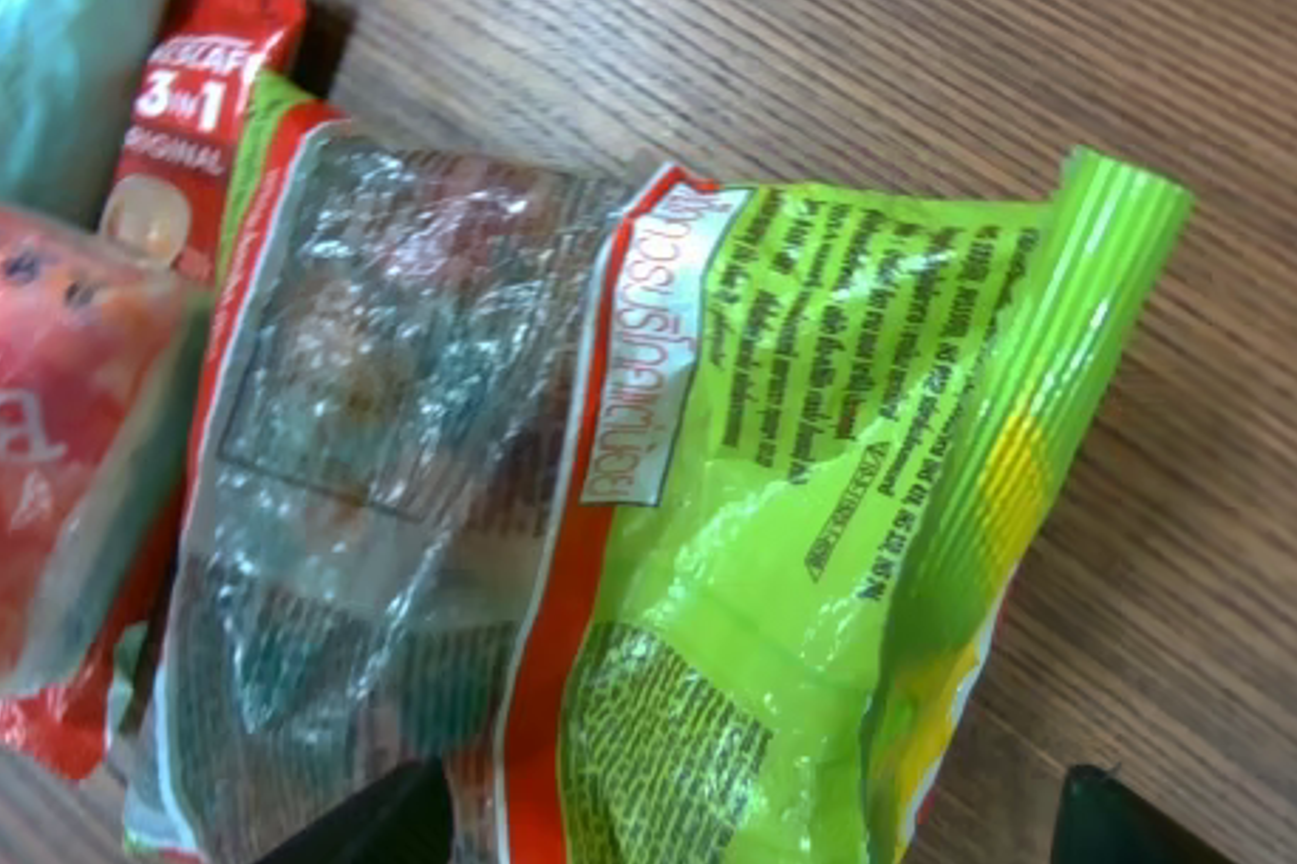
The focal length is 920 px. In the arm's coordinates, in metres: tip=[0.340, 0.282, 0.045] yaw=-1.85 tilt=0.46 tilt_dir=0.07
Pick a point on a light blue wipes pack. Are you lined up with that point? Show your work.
Light blue wipes pack: at (1, 46)
Going straight down, the gripper lands at: (780, 742)
Offset right in the picture ≈ -0.140 m
Offset up in the picture ≈ 0.108 m
Picture right, in the arm's axes = (cos(yaw), sin(yaw)) = (cos(-1.85), sin(-1.85)) = (-0.276, -0.961)
Picture up, in the arm's axes = (-sin(yaw), cos(yaw)) = (0.961, -0.276)
Move = offset right × picture right + offset up × picture up = -0.140 × (-0.276, -0.961) + 0.108 × (0.961, -0.276) = (0.142, 0.105) m
Goal = tip + move = (0.340, 0.282) + (0.142, 0.105) = (0.482, 0.387) m
Distance to move = √(0.142² + 0.105²) = 0.177 m
Lined up (within 0.02 m)? 0.177 ≥ 0.02, so no
